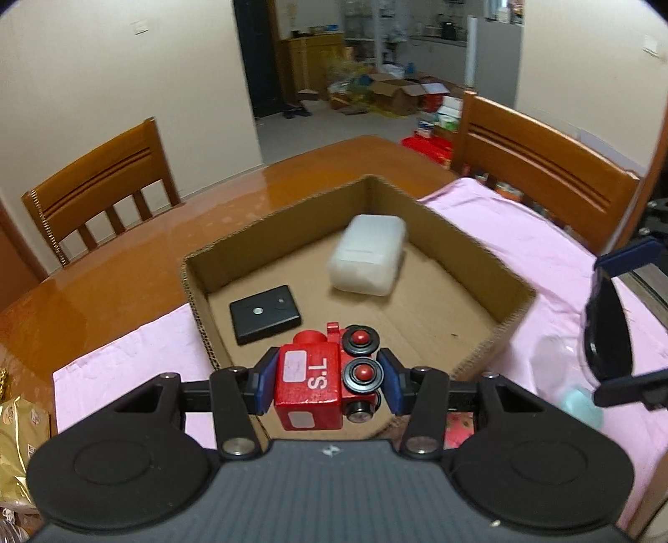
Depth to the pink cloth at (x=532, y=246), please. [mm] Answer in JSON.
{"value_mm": 365}
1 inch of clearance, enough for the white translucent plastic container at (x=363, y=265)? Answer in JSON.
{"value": false}
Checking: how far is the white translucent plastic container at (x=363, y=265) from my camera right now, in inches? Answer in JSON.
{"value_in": 11.4}
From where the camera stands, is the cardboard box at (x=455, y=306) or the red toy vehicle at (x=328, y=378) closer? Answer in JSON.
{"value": "red toy vehicle"}
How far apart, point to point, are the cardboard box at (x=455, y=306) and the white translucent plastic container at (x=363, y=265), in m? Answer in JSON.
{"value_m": 0.104}
